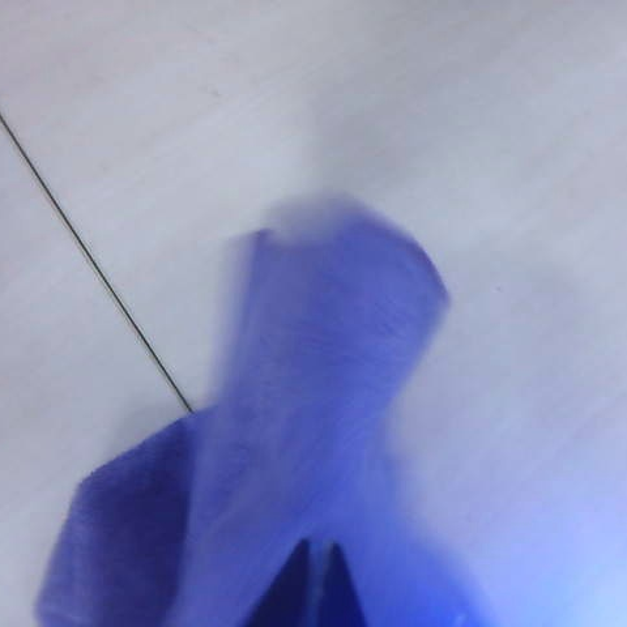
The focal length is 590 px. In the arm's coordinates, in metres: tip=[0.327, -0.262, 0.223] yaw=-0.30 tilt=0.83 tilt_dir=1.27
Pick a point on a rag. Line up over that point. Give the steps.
Rag: at (324, 354)
Going straight down, the gripper lands at: (347, 527)
Error right in the picture ≈ -0.014 m
Error up in the picture ≈ 0.076 m
Picture right, in the arm's axes = (cos(yaw), sin(yaw)) = (cos(-0.30), sin(-0.30)) = (0.955, -0.296)
Picture up, in the arm's axes = (-sin(yaw), cos(yaw)) = (0.296, 0.955)
Move = error right * picture right + error up * picture up = -0.014 * (0.955, -0.296) + 0.076 * (0.296, 0.955) = (0.009, 0.077) m
New position = tip + move = (0.327, -0.262) + (0.009, 0.077) = (0.336, -0.185) m
Distance to move = sqrt(0.009^2 + 0.077^2) = 0.078 m
Lined up to begin with (within 0.02 m)? 0.078 >= 0.02, so no
